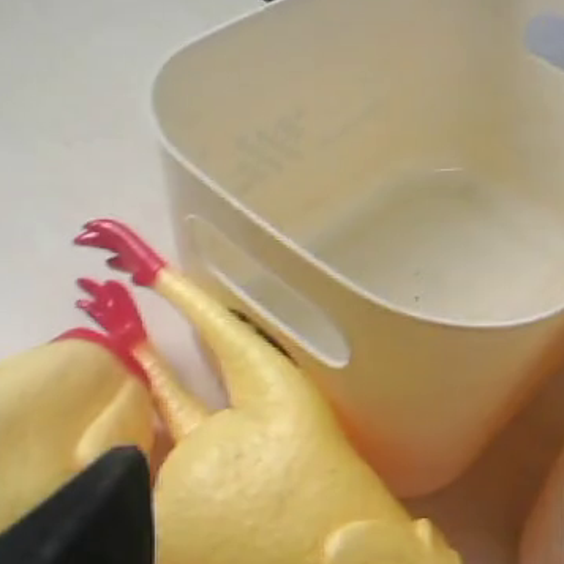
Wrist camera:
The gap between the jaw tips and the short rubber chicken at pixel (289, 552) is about 5.4 in.
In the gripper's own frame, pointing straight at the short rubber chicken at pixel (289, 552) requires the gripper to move down.
